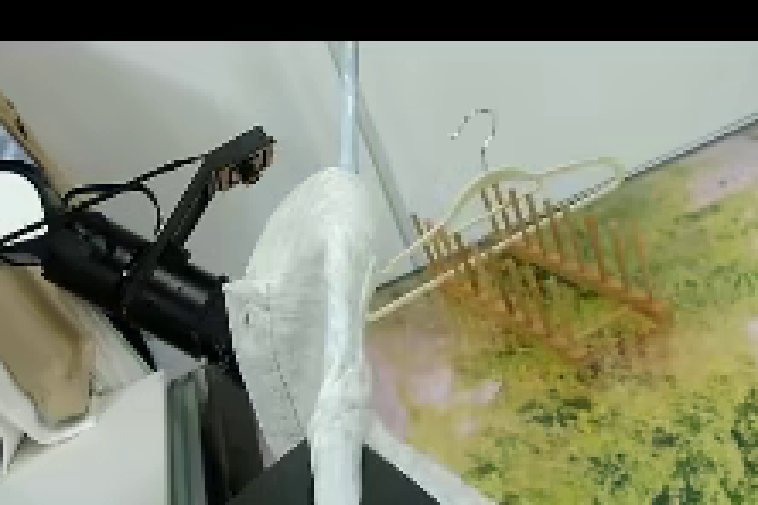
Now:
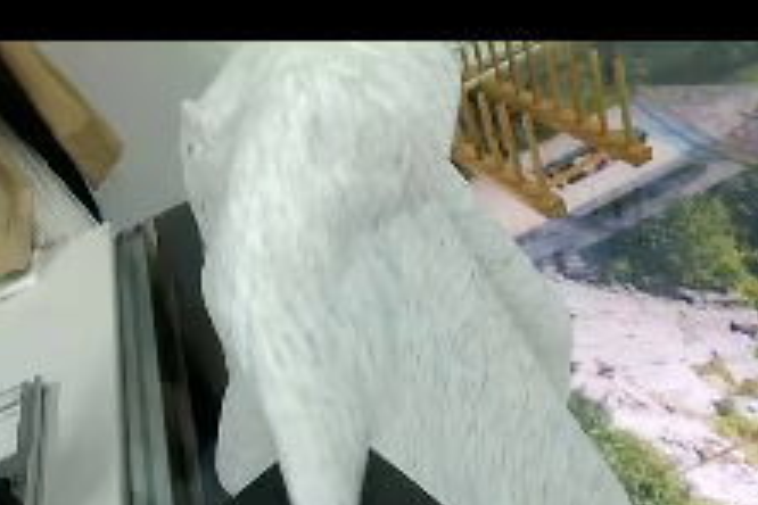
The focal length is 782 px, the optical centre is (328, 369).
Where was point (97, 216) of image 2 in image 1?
[152, 365]
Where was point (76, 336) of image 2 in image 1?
[130, 477]
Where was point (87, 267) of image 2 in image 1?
[141, 412]
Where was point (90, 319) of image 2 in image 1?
[143, 460]
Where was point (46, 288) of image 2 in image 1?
[102, 429]
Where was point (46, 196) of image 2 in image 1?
[105, 347]
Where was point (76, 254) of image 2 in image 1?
[131, 399]
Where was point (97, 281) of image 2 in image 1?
[150, 425]
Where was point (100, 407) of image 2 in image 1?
out of view
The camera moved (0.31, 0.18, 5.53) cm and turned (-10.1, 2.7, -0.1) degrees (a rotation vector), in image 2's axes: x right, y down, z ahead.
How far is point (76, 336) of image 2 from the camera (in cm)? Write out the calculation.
Same point in image 1: (130, 477)
Lens distortion: small
Without the rotation = (130, 477) rotated by (10.1, -2.7, 0.1) degrees = (92, 339)
Shift in x = 92 - 76 = 16 px
Pixels from centre = 92 - 328 = -236 px
Depth = (focal length * move right - pixels from centre * move ahead) / shift = (782 * 0.31 - (-236) * 5.53) / 16 = (242.42 - (-1305.08)) / 16 = 1547.5 / 16 = 96.7 cm
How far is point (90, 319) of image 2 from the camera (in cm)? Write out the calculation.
Same point in image 1: (143, 460)
Lens distortion: small
Without the rotation = (143, 460) rotated by (10.1, -2.7, 0.1) degrees = (105, 322)
Shift in x = 105 - 90 = 15 px
Pixels from centre = 105 - 328 = -223 px
Depth = (focal length * move right - pixels from centre * move ahead) / shift = (782 * 0.31 - (-223) * 5.53) / 15 = (242.42 - (-1233.19)) / 15 = 1475.61 / 15 = 98.4 cm
